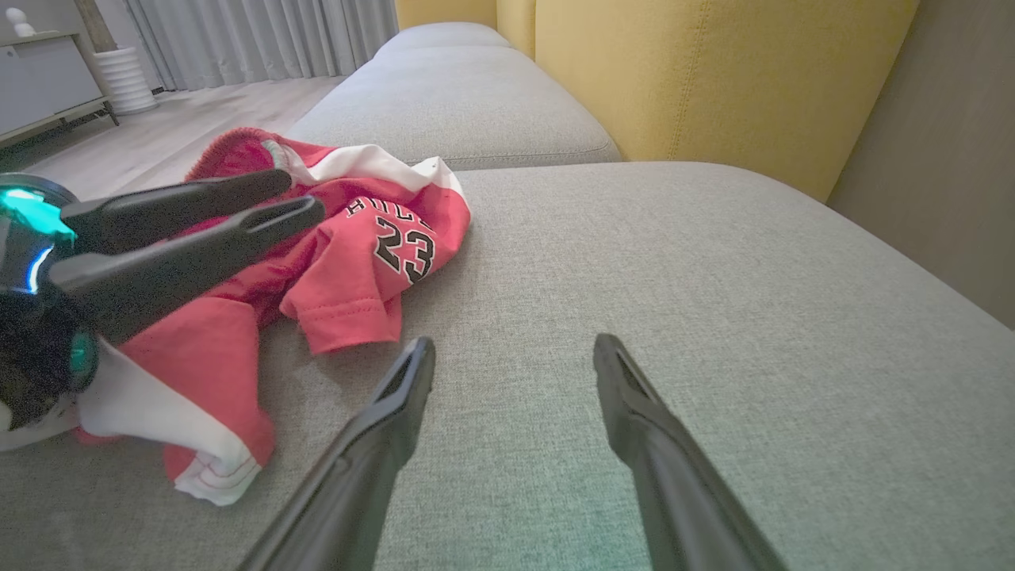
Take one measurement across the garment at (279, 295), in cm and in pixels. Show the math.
Actual size ≈ 17.8 cm
Edges: (180, 489), (357, 146)
Apparent size = √((357 − 180)² + (489 − 146)²) = 386 px
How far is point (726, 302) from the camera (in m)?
0.219
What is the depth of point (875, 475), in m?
0.148
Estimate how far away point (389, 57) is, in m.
1.156
